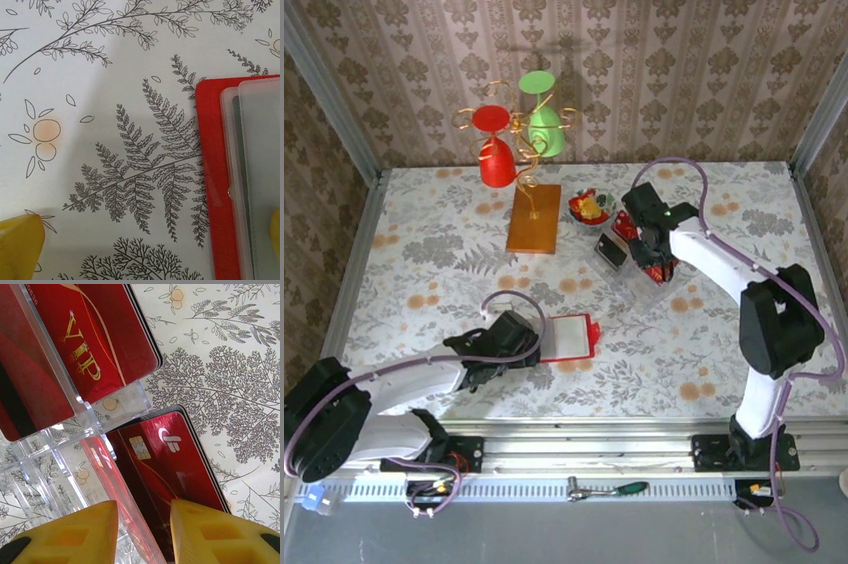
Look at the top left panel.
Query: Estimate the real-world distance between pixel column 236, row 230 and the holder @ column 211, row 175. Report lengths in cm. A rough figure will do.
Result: 3 cm
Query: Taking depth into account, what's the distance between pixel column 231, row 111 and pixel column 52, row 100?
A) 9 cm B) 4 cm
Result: A)
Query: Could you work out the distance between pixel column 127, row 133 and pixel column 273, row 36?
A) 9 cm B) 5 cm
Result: A)
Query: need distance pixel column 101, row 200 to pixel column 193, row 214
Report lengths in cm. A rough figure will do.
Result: 4 cm
